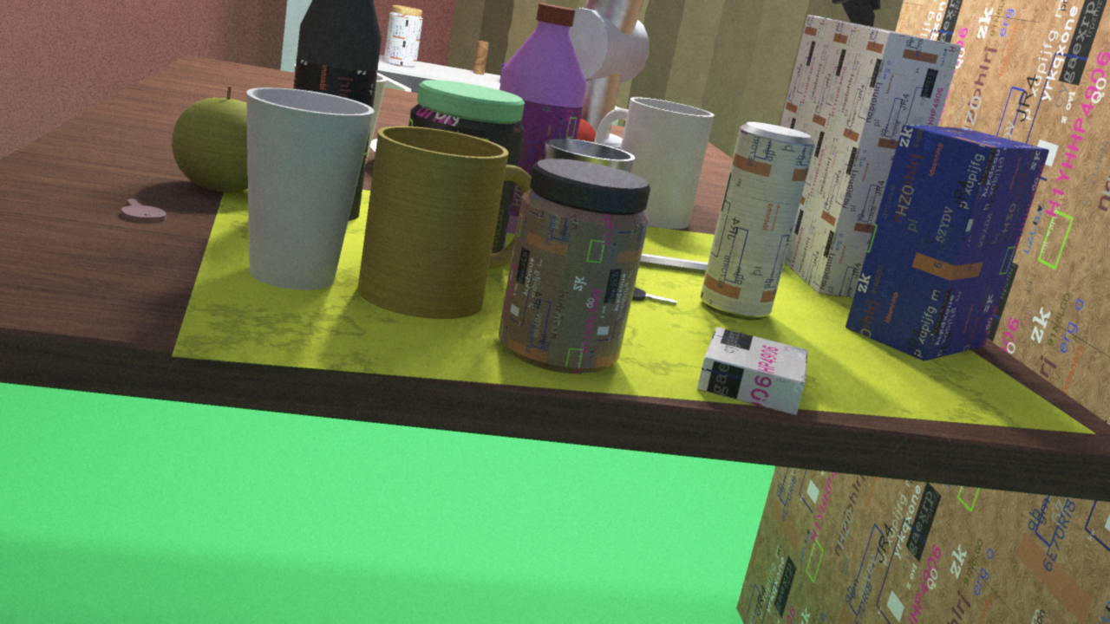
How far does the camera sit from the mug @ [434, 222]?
That's 622 millimeters.
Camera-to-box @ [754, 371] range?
About 599 millimeters.
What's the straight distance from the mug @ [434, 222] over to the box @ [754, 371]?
Around 205 millimeters.
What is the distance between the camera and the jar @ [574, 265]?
571 millimeters, roughly.
